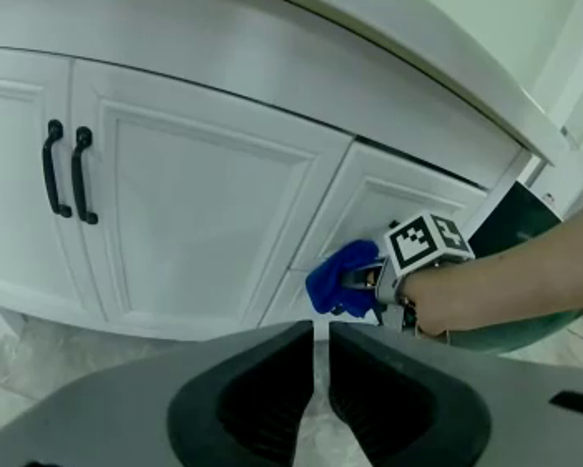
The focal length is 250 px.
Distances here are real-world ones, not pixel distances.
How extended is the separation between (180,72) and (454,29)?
9.27 inches

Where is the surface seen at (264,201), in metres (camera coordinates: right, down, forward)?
(-0.031, -0.037, 0.292)

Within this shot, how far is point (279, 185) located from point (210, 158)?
81 millimetres

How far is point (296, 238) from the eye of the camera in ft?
1.117

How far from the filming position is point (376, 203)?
0.319 m

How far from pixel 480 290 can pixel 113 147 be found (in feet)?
1.302

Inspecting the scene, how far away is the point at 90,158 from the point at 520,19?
1.434 metres

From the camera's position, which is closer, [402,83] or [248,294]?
[402,83]

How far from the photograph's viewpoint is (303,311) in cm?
47.9

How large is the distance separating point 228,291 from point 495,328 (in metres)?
0.856

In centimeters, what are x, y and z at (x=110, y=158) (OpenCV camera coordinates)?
(-18.7, -7.1, 22.3)

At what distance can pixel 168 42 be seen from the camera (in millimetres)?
160

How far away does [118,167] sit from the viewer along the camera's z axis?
0.232m

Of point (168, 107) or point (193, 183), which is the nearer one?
point (168, 107)

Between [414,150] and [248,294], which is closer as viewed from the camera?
[414,150]

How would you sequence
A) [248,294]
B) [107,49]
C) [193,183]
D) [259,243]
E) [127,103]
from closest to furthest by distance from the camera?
[107,49], [127,103], [193,183], [259,243], [248,294]

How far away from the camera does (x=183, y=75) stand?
0.182 meters

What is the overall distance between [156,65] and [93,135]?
0.097m

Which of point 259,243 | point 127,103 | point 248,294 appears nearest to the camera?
point 127,103

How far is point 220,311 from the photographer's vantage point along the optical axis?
436 millimetres

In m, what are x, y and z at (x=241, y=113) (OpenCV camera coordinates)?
(-0.048, -0.110, 0.216)

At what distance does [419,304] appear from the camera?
260mm

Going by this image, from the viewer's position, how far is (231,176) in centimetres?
26.2
